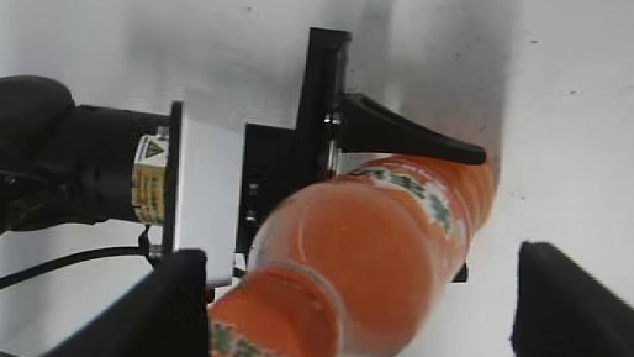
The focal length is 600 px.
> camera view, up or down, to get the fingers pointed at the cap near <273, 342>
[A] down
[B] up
[A] down
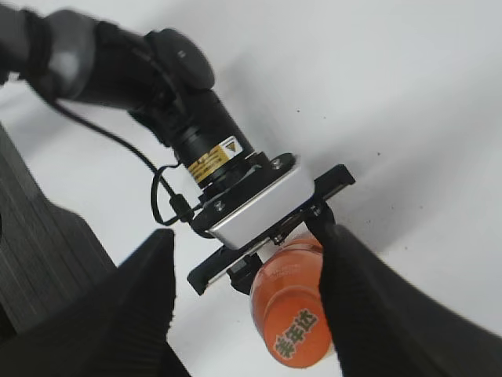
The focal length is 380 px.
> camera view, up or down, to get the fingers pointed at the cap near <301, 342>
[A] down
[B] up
[A] down
